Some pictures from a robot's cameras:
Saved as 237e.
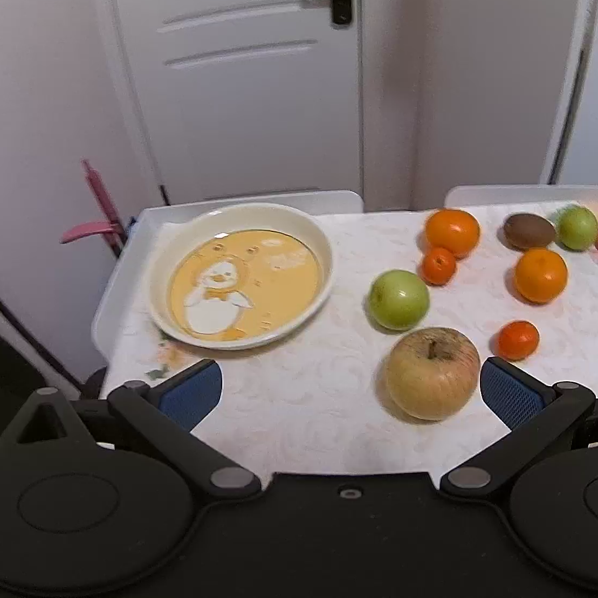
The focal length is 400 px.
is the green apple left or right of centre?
right
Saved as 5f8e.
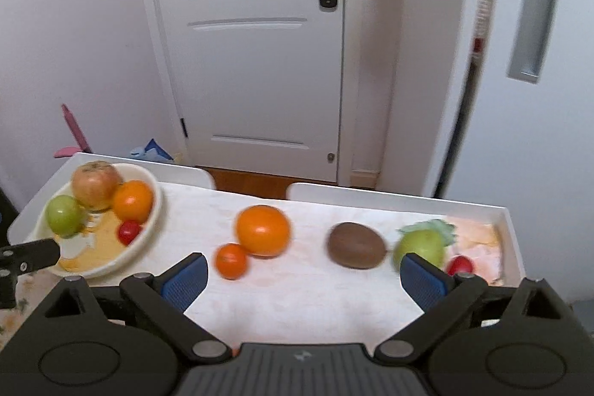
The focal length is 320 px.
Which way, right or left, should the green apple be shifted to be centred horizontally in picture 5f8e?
right
